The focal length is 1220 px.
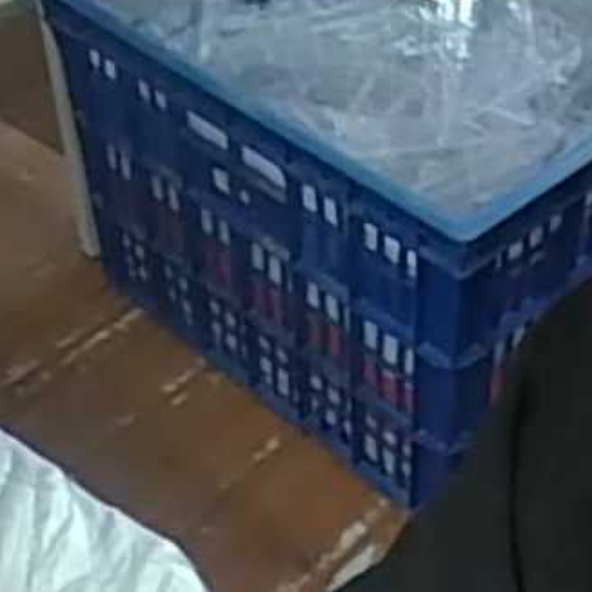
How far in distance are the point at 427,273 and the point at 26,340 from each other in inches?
25.15

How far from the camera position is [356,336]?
3.902 feet

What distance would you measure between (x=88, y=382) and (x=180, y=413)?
0.116 meters

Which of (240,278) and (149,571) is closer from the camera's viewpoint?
(149,571)

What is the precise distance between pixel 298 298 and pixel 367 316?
10.1 centimetres

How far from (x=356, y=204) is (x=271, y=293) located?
0.236 m

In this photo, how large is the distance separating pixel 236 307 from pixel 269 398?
11.9 centimetres

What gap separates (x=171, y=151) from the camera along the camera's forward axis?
1251 mm

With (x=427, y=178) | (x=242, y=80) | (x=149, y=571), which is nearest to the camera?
(x=149, y=571)

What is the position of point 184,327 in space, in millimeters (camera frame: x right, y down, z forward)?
(-128, 36, 1437)

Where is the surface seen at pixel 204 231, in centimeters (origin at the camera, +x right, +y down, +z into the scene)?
(-9.6, -6.8, 129.9)

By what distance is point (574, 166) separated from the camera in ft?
3.378

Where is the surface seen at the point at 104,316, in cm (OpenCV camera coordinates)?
(-23.0, 2.5, 150.8)

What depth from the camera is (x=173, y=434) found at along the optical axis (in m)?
1.379

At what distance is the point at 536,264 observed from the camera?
43.11 inches

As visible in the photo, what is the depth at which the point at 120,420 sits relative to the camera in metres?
1.394

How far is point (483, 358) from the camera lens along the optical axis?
1.101 meters

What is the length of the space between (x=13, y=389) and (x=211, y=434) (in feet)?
0.771

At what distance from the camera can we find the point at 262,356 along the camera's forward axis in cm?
136.0

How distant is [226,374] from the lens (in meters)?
1.423

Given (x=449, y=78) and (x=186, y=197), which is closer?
(x=449, y=78)

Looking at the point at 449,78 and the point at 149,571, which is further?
the point at 449,78

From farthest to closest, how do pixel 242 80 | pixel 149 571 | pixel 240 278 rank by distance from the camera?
pixel 240 278 → pixel 242 80 → pixel 149 571
